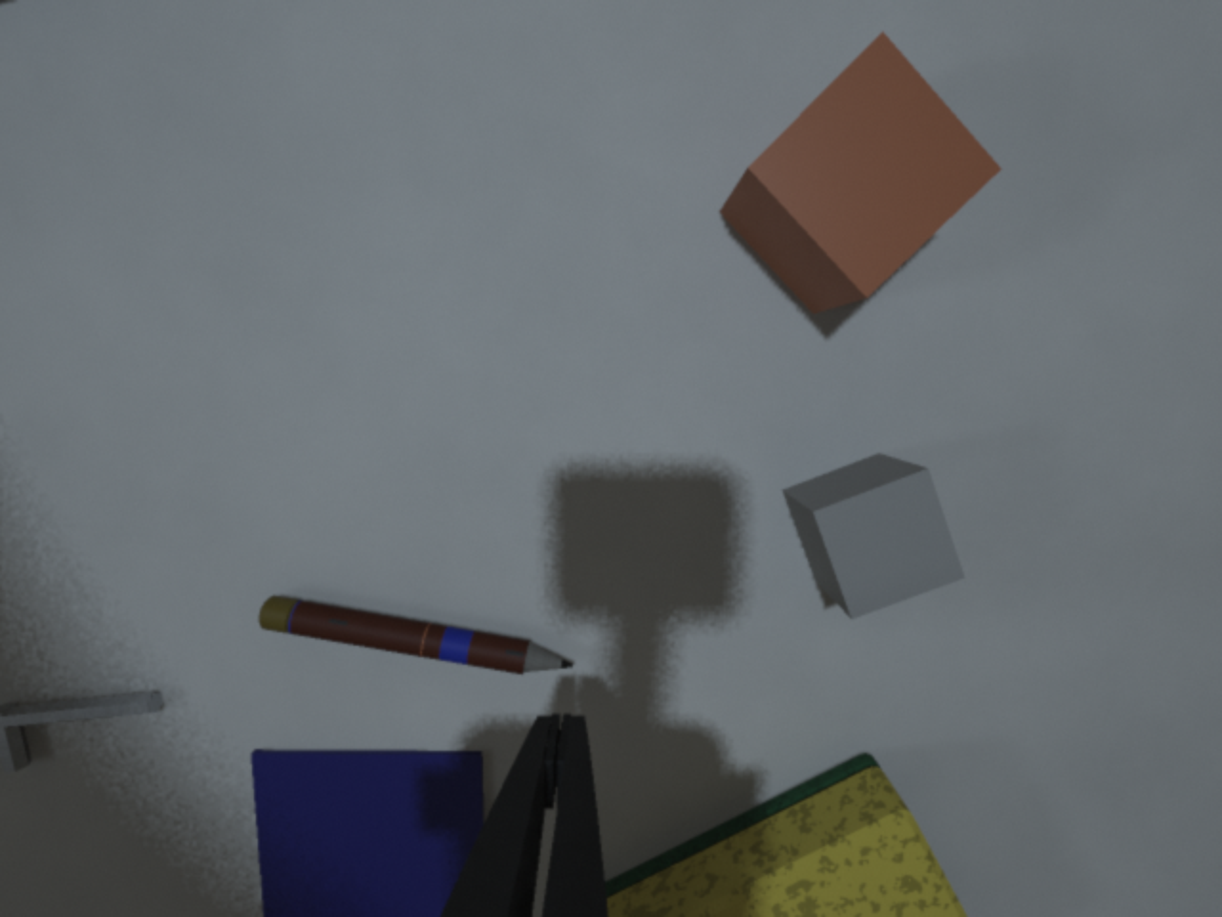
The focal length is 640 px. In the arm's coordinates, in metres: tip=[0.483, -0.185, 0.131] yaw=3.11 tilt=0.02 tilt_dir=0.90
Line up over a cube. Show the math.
Cube: pixel (858, 180)
Where the gripper would land: (575, 641)
Gap right in the image ≈ 0.064 m
Gap up in the image ≈ 0.124 m
Image right, in the arm's axes = (cos(yaw), sin(yaw)) = (cos(3.11), sin(3.11)) = (-1.000, 0.032)
Image up, in the arm's axes = (-sin(yaw), cos(yaw)) = (-0.032, -1.000)
Move = gap right × image right + gap up × image up = 0.064 × (-1.000, 0.032) + 0.124 × (-0.032, -1.000) = (-0.068, -0.122) m
New position = tip + move = (0.483, -0.185) + (-0.068, -0.122) = (0.415, -0.307) m
Length of the move = √((-0.068)² + (-0.122)²) = 0.140 m
Lined up already (within 0.02 m)? 0.140 ≥ 0.02, so no
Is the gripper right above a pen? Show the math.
Pen: pixel (405, 637)
Where the gripper would land: (575, 641)
Gap right in the image ≈ -0.048 m
Gap up in the image ≈ 0.005 m
Image right, in the arm's axes = (cos(yaw), sin(yaw)) = (cos(3.11), sin(3.11)) = (-1.000, 0.032)
Image up, in the arm's axes = (-sin(yaw), cos(yaw)) = (-0.032, -1.000)
Move = gap right × image right + gap up × image up = -0.048 × (-1.000, 0.032) + 0.005 × (-0.032, -1.000) = (0.048, -0.007) m
New position = tip + move = (0.483, -0.185) + (0.048, -0.007) = (0.531, -0.192) m
Length of the move = √(0.048² + (-0.007)²) = 0.049 m
Lined up (within 0.02 m)? 0.049 ≥ 0.02, so no
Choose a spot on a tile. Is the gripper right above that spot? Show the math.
Tile: pixel (363, 830)
Where the gripper would land: (575, 641)
Gap right in the image ≈ -0.066 m
Gap up in the image ≈ -0.062 m
Image right, in the arm's axes = (cos(yaw), sin(yaw)) = (cos(3.11), sin(3.11)) = (-1.000, 0.032)
Image up, in the arm's axes = (-sin(yaw), cos(yaw)) = (-0.032, -1.000)
Move = gap right × image right + gap up × image up = -0.066 × (-1.000, 0.032) + (-0.062) × (-0.032, -1.000) = (0.068, 0.060) m
New position = tip + move = (0.483, -0.185) + (0.068, 0.060) = (0.551, -0.125) m
Length of the move = √(0.068² + 0.060²) = 0.091 m
Lined up (within 0.02 m)? 0.091 ≥ 0.02, so no
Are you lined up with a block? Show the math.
Block: pixel (873, 533)
Where the gripper would land: (575, 641)
Gap right in the image ≈ 0.077 m
Gap up in the image ≈ 0.042 m
Image right, in the arm's axes = (cos(yaw), sin(yaw)) = (cos(3.11), sin(3.11)) = (-1.000, 0.032)
Image up, in the arm's axes = (-sin(yaw), cos(yaw)) = (-0.032, -1.000)
Move = gap right × image right + gap up × image up = 0.077 × (-1.000, 0.032) + 0.042 × (-0.032, -1.000) = (-0.078, -0.040) m
New position = tip + move = (0.483, -0.185) + (-0.078, -0.040) = (0.405, -0.225) m
Length of the move = √((-0.078)² + (-0.040)²) = 0.088 m
Lined up (within 0.02 m)? 0.088 ≥ 0.02, so no
